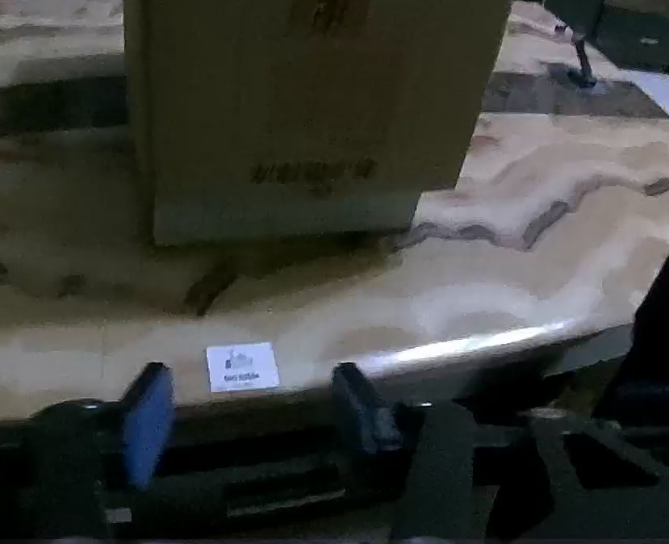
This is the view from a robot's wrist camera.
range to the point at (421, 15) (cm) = 33.7
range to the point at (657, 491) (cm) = 7.1
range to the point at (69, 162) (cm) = 49.4
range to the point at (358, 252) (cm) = 47.8
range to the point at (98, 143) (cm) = 52.1
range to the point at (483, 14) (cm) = 34.7
